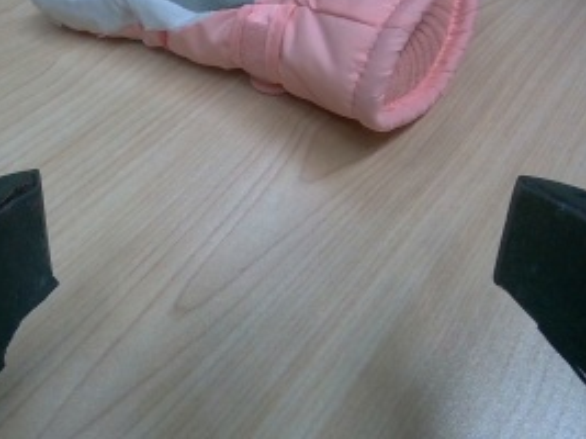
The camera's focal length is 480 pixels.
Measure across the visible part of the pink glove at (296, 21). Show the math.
True span ≈ 17.5 cm
Edge pixels: (62, 21), (472, 21)
Apparent span = 472 − 62 = 410 px
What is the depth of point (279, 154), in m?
0.167
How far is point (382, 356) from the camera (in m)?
0.119
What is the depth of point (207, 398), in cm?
11.5
